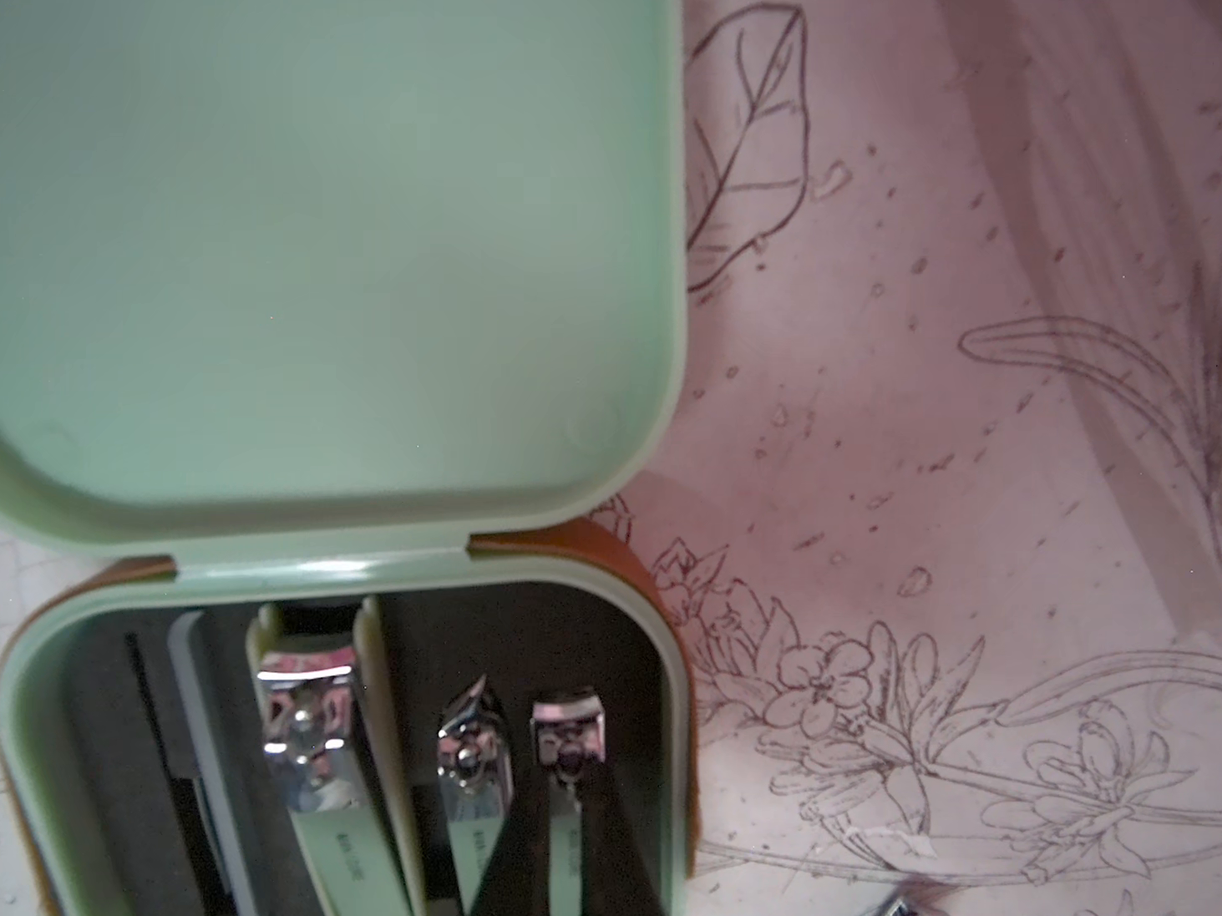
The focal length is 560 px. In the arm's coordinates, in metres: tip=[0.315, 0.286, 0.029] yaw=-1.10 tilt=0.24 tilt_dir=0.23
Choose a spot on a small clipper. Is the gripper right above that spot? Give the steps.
Small clipper: pixel (567, 727)
Spot straight below the gripper: (563, 725)
Error right in the picture ≈ 0.000 m
Error up in the picture ≈ 0.013 m
Picture right, in the arm's axes = (cos(yaw), sin(yaw)) = (cos(-1.10), sin(-1.10)) = (0.454, -0.891)
Picture up, in the arm's axes = (-sin(yaw), cos(yaw)) = (0.891, 0.454)
Move = error right × picture right + error up × picture up = 0.000 × (0.454, -0.891) + 0.013 × (0.891, 0.454) = (0.012, 0.006) m
Target = tip + move = (0.315, 0.286) + (0.012, 0.006) = (0.327, 0.292) m
Length of the move = √(0.012² + 0.006²) = 0.013 m
Lined up (within 0.02 m)? 0.013 < 0.02, so yes
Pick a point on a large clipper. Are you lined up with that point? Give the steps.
Large clipper: pixel (330, 771)
Spot straight below the gripper: (563, 725)
Error right in the picture ≈ -0.038 m
Error up in the picture ≈ 0.009 m, after correcting for the viewing angle (in raw pixels, the point is below the landing spot)
Picture right, in the arm's axes = (cos(yaw), sin(yaw)) = (cos(-1.10), sin(-1.10)) = (0.454, -0.891)
Picture up, in the arm's axes = (-sin(yaw), cos(yaw)) = (0.891, 0.454)
Move = error right × picture right + error up × picture up = -0.038 × (0.454, -0.891) + 0.009 × (0.891, 0.454) = (-0.009, 0.038) m
Target = tip + move = (0.315, 0.286) + (-0.009, 0.038) = (0.306, 0.324) m
Length of the move = √((-0.009)² + 0.038²) = 0.039 m
Lined up (within 0.02 m)? 0.039 ≥ 0.02, so no
